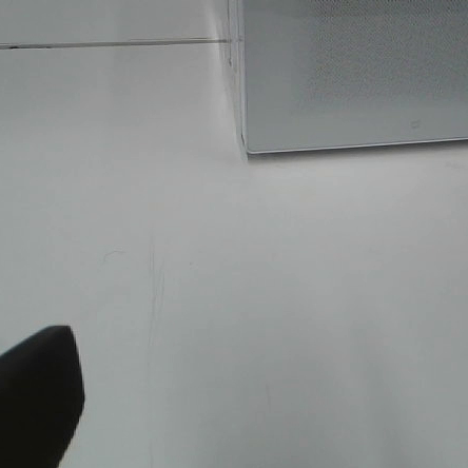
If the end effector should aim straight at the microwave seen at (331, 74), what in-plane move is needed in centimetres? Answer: Roughly 3.6 cm to the right and 3.7 cm up.
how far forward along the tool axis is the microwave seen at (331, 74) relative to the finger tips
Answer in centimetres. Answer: Approx. 37.9 cm.
